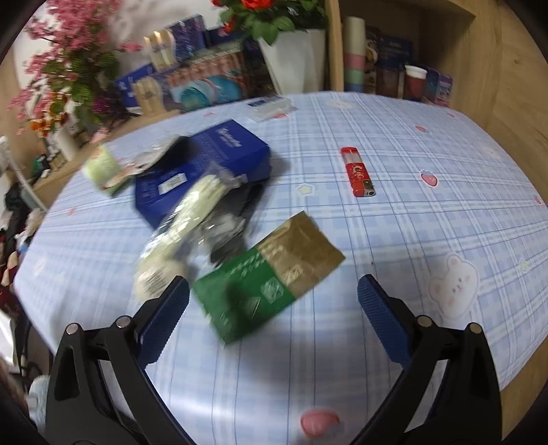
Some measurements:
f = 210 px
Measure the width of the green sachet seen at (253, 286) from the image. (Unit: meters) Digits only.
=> 0.050
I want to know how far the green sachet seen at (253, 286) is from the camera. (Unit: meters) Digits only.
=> 0.144
